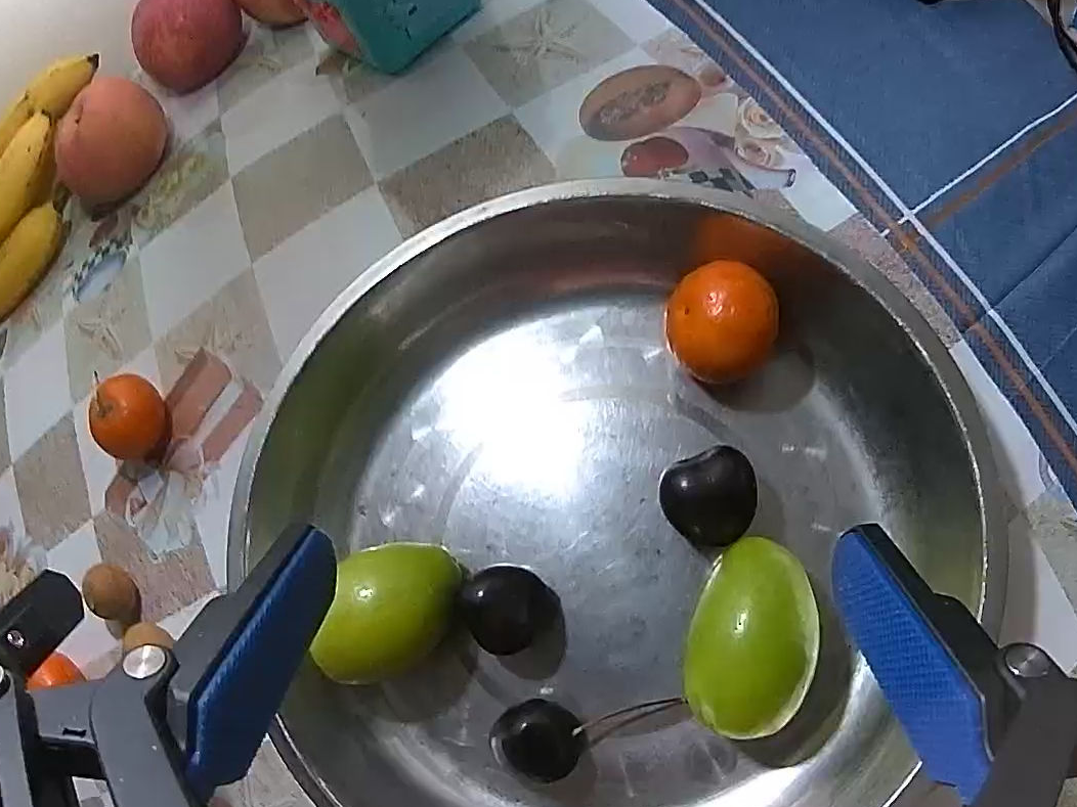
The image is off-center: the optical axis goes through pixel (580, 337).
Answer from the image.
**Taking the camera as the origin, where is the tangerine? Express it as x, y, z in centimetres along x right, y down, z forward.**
(4.0, -0.9, 17.5)

